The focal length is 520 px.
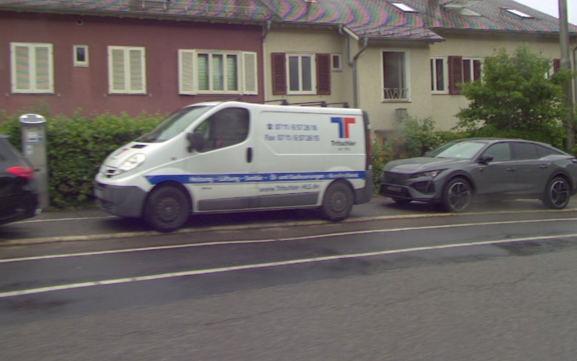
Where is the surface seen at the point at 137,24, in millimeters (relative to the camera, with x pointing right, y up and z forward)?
(-4923, 4866, 16109)

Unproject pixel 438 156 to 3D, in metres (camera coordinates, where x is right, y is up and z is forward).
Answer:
(3.02, 0.49, 10.94)

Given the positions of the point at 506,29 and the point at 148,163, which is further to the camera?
the point at 506,29

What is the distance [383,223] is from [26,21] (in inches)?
480

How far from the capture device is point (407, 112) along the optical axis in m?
15.6

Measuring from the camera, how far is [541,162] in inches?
465

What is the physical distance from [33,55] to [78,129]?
6708mm

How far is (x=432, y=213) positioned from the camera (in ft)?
33.2

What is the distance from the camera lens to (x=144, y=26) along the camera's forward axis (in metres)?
16.2

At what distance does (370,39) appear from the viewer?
18405mm

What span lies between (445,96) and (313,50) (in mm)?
5931

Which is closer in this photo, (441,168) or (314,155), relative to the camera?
(314,155)

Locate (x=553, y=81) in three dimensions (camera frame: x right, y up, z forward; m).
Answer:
(7.34, 2.70, 15.18)

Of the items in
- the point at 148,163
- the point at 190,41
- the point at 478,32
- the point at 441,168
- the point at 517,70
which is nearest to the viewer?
the point at 148,163

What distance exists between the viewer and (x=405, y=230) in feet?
28.2

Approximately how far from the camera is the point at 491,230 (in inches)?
347

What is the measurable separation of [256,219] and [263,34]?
36.6 feet

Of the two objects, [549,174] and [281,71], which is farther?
[281,71]

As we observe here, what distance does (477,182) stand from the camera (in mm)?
11005

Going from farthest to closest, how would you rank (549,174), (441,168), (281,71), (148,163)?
(281,71) → (549,174) → (441,168) → (148,163)

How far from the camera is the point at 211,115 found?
7823 mm

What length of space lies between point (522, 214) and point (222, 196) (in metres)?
6.24

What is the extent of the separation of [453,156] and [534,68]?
6242 millimetres
